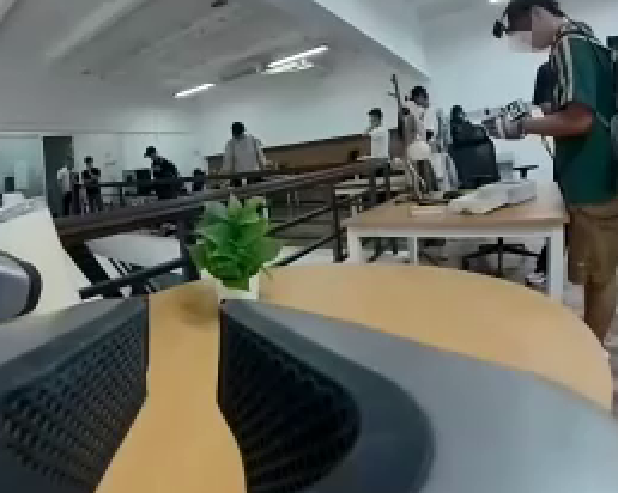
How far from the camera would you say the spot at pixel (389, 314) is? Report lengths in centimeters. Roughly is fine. roughly 85 cm
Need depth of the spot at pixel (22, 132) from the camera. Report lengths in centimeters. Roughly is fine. roughly 483 cm
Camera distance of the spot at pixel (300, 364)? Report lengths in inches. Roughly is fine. roughly 4 in
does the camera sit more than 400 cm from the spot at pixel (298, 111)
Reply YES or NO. YES
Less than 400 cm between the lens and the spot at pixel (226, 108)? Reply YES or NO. NO
